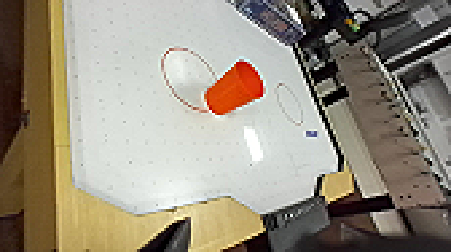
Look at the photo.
depth reading for the orange cup near <237, 89> (centimeters) = 38.8
the orange cup near <237, 89> len (centimeters) = 10.7
